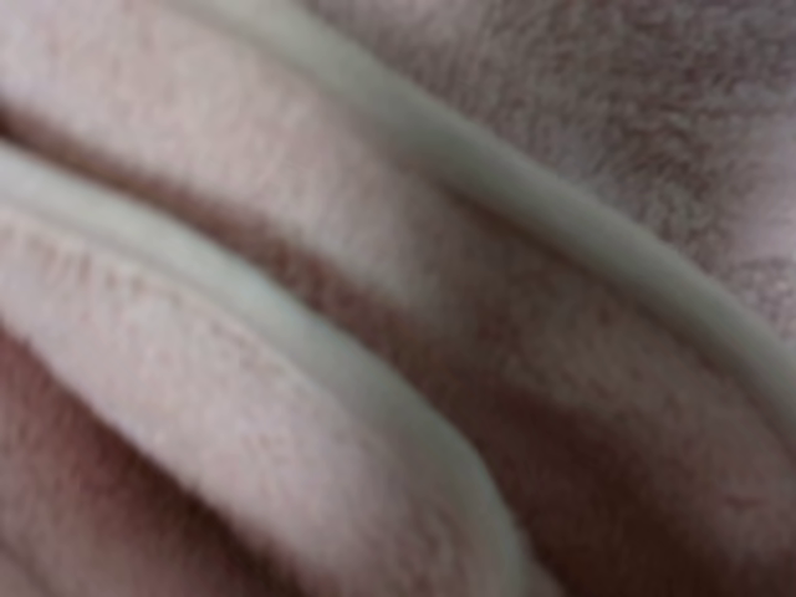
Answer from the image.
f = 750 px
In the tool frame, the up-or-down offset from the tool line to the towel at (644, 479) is 15 mm up.
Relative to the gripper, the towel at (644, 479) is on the right.
